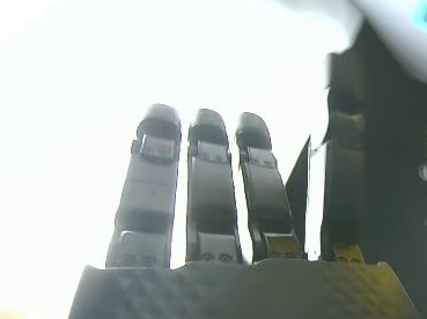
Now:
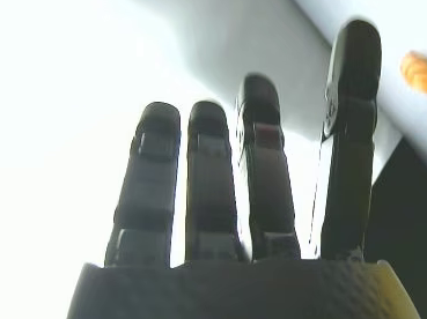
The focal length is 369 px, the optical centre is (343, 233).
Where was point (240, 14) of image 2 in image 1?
out of view
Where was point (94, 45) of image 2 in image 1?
out of view
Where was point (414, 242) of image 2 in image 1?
[391, 129]
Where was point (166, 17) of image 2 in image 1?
out of view
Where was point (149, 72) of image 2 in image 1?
out of view
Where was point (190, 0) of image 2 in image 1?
out of view
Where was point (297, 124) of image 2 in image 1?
out of view
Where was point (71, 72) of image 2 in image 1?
out of view
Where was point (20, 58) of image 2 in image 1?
out of view
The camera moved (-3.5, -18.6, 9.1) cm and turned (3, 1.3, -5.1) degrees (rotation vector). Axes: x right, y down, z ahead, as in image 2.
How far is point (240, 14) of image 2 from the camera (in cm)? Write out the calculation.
In image 1: out of view, so can't triangulate
Estimated depth ≈ 28.0 cm
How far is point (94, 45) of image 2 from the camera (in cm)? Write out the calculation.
In image 1: out of view, so can't triangulate
Estimated depth ≈ 23.7 cm
